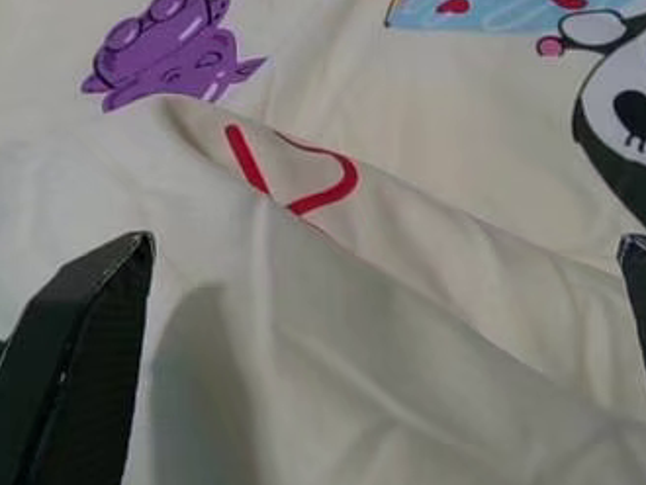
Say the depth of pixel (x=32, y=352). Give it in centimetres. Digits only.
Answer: 8.3
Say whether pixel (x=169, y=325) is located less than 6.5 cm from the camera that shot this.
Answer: no
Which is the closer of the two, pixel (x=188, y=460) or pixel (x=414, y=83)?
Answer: pixel (x=188, y=460)
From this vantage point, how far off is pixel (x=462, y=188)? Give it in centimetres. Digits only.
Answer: 28.3
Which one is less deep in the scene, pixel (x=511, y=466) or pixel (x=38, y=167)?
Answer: pixel (x=511, y=466)
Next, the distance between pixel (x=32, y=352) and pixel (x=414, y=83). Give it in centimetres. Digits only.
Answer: 26.1
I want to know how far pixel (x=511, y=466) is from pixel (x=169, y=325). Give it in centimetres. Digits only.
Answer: 6.0
